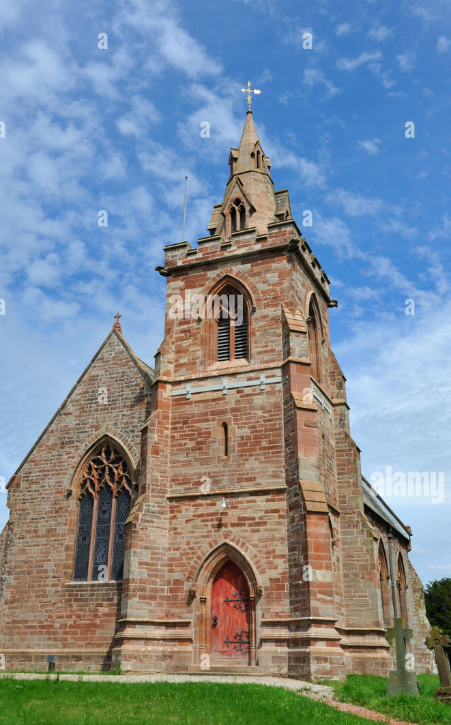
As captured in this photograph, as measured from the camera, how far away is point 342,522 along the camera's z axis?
22.9m

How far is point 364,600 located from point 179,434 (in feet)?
24.7

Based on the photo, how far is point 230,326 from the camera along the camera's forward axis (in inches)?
923

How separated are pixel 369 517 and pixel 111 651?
11.4 metres

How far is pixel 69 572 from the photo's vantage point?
2268 centimetres

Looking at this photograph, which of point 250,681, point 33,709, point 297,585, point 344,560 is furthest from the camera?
point 344,560

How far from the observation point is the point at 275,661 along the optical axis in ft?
60.4

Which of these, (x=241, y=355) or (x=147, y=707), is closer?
(x=147, y=707)

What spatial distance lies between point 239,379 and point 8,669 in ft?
37.7

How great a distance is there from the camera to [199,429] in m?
22.0

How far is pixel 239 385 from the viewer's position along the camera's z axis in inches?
866

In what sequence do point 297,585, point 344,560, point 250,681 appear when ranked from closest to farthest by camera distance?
1. point 250,681
2. point 297,585
3. point 344,560

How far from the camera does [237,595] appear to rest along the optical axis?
65.3 feet

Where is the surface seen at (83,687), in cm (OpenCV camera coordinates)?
(-279, 638, 1386)

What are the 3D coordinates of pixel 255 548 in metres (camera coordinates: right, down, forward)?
(0.84, 5.23, 19.79)

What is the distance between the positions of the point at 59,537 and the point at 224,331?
347 inches

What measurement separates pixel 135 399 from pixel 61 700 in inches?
497

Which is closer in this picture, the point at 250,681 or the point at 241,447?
the point at 250,681

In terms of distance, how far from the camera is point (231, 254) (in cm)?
2397

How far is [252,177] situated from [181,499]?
12.9 meters

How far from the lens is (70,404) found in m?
25.2

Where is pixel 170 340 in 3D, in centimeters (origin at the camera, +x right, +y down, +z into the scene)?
(-189, -75, 2380)

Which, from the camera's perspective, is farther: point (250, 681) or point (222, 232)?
point (222, 232)
